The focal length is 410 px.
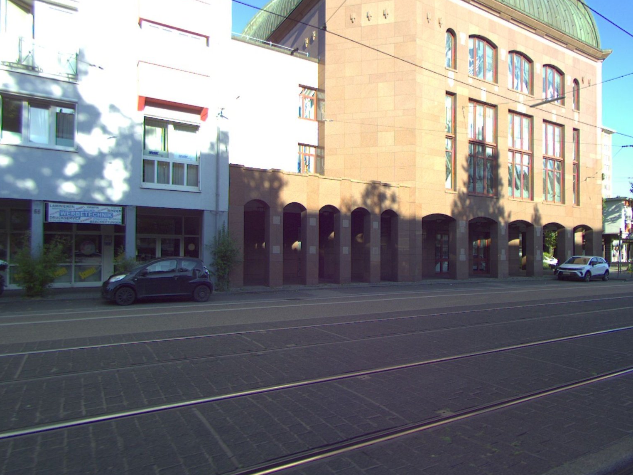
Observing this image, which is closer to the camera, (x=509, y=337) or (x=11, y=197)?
(x=509, y=337)

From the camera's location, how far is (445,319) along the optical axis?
940cm

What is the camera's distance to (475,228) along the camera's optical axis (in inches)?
1133

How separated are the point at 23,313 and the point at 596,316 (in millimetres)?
15732

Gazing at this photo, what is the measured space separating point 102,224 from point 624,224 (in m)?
56.5

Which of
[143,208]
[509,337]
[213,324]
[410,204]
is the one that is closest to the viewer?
[509,337]

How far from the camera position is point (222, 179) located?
16542 mm

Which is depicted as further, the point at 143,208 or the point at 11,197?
the point at 143,208

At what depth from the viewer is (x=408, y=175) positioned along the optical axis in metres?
21.5

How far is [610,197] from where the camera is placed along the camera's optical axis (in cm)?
4864

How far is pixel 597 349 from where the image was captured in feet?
21.2

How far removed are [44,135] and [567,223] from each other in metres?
31.3

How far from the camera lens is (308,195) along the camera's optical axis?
18.5 m

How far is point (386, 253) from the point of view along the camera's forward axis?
80.9 ft

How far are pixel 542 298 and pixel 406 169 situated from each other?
9.99 meters

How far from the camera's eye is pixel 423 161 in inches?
874

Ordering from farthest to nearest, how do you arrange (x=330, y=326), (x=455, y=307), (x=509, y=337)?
(x=455, y=307), (x=330, y=326), (x=509, y=337)

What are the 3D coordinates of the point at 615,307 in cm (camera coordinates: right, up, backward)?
(840, -189, -1142)

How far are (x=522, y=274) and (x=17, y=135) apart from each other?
2875 cm

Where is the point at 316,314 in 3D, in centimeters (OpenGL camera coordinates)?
(1, -203, -1121)

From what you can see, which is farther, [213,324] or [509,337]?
[213,324]

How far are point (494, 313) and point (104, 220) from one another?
42.2ft

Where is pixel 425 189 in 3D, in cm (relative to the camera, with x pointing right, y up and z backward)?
(595, 251, -2233)
